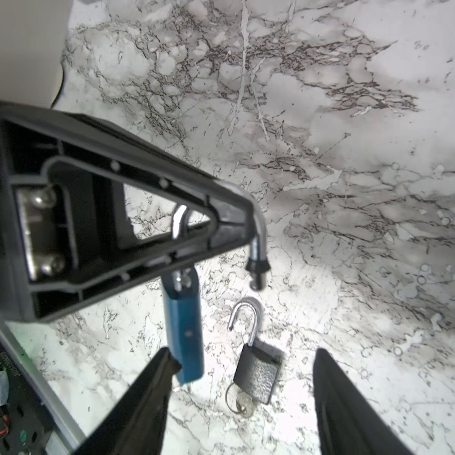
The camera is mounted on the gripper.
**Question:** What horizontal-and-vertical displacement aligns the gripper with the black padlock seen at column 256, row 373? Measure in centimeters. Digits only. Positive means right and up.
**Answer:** [1.1, -9.8]

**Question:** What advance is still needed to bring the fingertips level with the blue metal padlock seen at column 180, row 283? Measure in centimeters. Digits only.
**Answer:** 1.8

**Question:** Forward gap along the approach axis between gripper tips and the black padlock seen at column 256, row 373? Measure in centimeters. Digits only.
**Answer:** 6.1

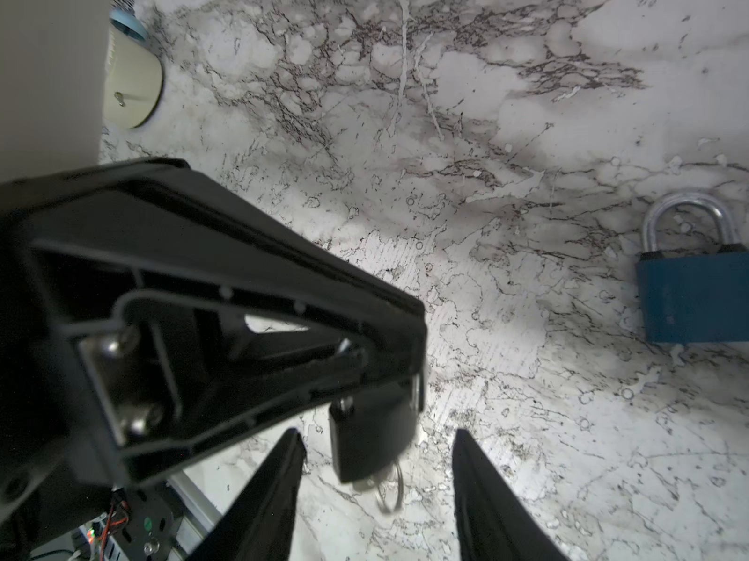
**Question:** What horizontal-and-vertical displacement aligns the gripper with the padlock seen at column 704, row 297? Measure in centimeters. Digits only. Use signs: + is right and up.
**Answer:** [15.4, 1.0]

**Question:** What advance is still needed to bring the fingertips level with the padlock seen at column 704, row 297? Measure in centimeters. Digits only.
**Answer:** 6.3

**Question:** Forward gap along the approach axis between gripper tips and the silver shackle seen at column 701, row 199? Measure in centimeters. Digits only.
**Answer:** 9.1

